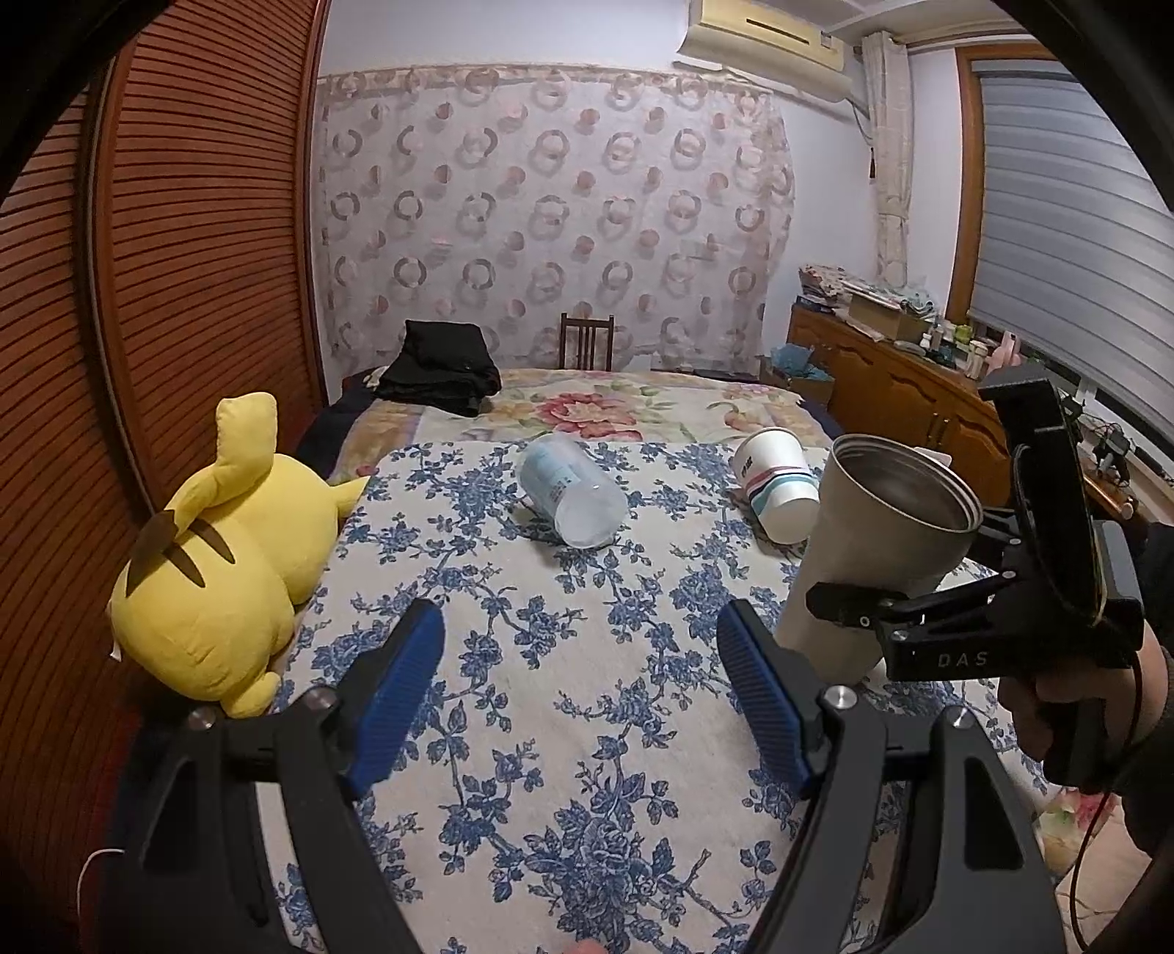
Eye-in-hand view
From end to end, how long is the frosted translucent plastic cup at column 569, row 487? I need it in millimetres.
My estimate is 98 mm.
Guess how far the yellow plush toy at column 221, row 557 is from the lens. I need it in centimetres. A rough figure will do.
Close to 40 cm.
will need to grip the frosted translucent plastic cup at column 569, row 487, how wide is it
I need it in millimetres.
I'd put it at 56 mm.
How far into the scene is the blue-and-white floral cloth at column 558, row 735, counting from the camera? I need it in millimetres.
About 203 mm from the camera.
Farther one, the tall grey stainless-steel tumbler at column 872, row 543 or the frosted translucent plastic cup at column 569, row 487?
The frosted translucent plastic cup is further away.
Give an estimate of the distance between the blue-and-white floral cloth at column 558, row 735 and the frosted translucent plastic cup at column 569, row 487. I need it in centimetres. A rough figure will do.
approx 16 cm
